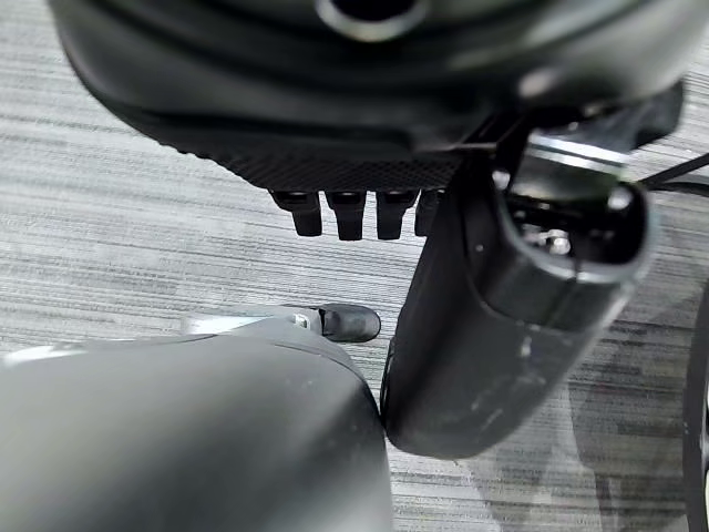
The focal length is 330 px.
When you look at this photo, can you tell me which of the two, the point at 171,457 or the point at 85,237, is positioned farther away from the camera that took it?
The point at 85,237.

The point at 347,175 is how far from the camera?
0.079 metres.

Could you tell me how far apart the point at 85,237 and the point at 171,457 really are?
0.694 metres.

